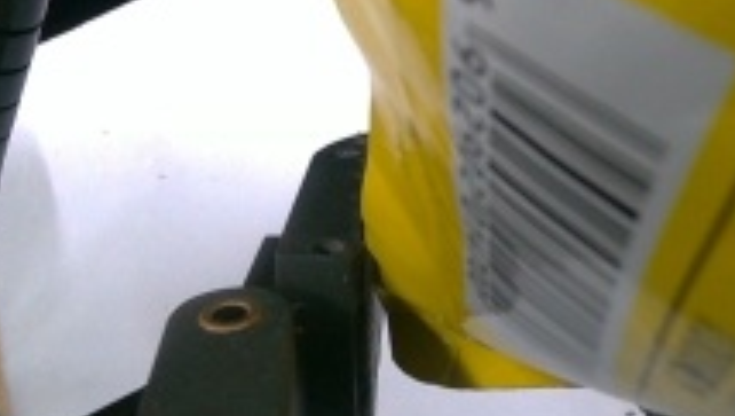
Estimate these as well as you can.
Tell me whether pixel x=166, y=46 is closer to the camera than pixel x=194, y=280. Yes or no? No.
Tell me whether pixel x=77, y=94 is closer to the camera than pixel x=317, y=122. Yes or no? No.
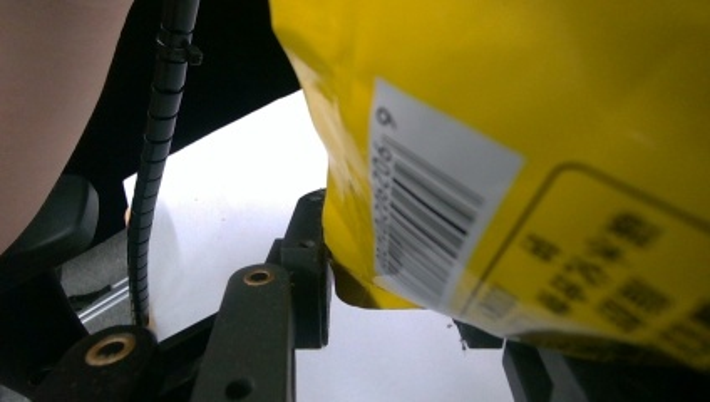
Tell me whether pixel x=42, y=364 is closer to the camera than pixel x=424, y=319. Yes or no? No.
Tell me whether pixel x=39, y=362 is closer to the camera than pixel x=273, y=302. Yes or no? No.
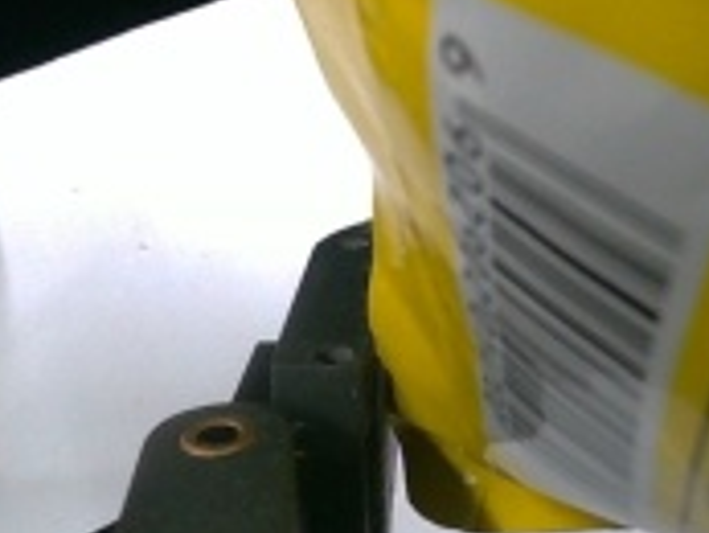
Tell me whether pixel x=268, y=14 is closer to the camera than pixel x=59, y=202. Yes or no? No.
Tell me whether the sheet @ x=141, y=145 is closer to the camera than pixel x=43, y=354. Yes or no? No.
